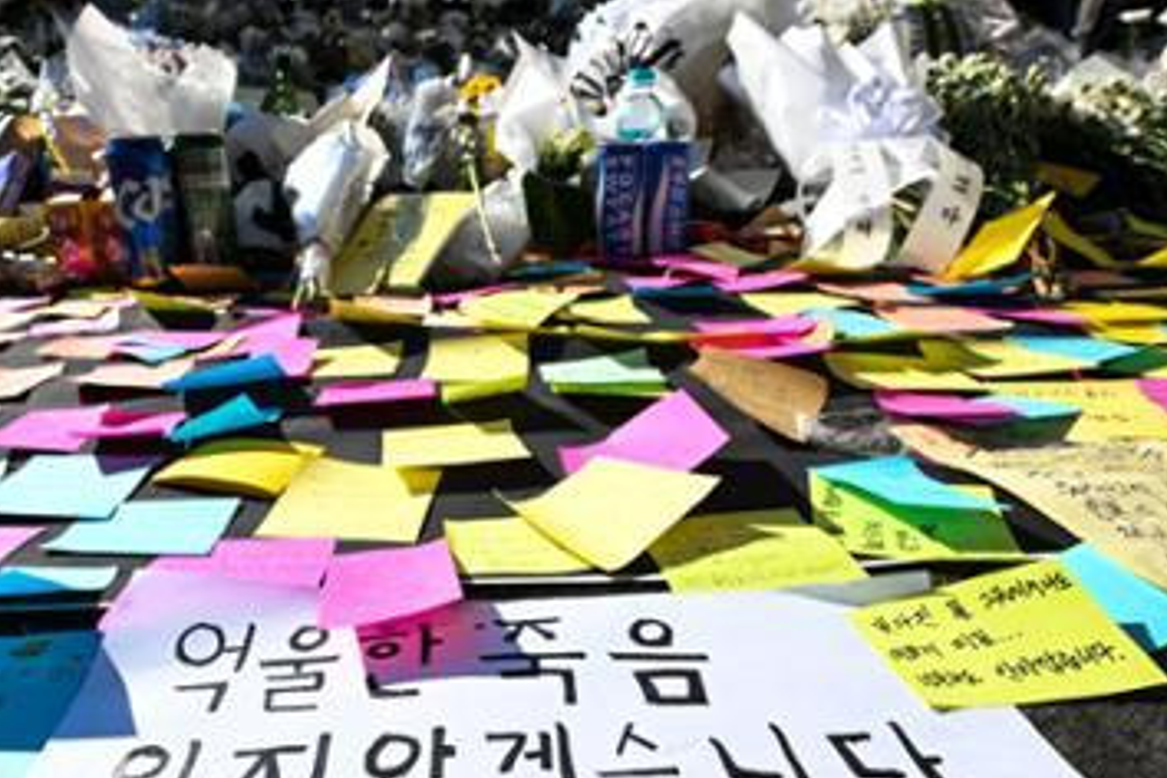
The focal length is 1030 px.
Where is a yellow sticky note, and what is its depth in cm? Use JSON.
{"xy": [1007, 641], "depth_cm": 29.6}
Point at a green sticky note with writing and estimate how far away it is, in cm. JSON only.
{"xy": [908, 525], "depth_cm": 35.3}
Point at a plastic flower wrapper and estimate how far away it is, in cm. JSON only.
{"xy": [858, 146], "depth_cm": 72.2}
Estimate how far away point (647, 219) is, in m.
0.740
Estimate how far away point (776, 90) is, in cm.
77.9
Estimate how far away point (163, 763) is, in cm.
26.1
